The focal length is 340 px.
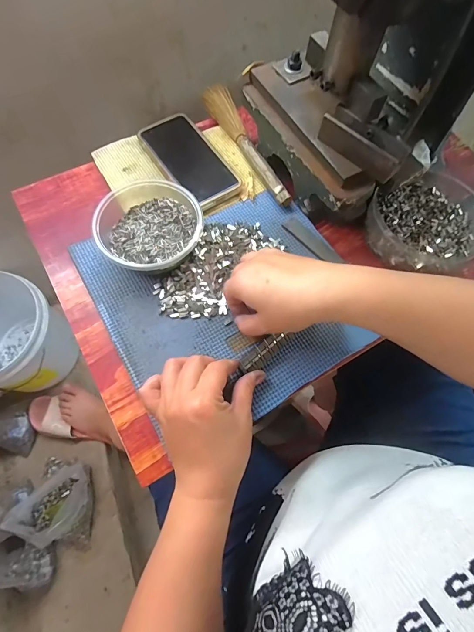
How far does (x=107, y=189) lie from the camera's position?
17.68 inches

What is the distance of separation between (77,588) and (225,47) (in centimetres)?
118.1

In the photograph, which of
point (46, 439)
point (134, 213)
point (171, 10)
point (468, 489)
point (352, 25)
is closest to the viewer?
point (468, 489)

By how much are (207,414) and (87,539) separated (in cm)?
80.9

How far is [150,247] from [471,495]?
0.34m

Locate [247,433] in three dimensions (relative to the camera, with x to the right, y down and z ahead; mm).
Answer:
(9, 103, 295)

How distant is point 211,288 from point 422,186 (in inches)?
12.38

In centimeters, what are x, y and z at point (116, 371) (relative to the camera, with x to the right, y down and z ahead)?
(-12.7, 5.8, 35.4)

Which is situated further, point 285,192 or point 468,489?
point 285,192

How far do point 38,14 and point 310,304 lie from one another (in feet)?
1.93

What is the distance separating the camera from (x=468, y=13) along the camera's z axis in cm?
30.6

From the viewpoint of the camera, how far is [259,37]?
21.75 inches

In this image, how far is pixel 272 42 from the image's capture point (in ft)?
1.83

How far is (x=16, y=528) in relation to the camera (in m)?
0.75

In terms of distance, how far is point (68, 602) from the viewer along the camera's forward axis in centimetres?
79.3

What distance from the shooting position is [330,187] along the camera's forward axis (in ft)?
1.20

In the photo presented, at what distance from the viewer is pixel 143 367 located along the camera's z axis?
348 mm

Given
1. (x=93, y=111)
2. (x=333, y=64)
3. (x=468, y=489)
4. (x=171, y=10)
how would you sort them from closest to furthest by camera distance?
(x=468, y=489) → (x=333, y=64) → (x=171, y=10) → (x=93, y=111)

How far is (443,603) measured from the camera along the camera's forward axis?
6.63 inches

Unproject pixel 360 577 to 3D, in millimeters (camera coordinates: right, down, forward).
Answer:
(71, 150, 193)

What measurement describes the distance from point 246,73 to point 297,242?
221 mm

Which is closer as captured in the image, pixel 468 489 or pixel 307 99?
pixel 468 489

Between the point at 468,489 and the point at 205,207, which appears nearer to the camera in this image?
the point at 468,489
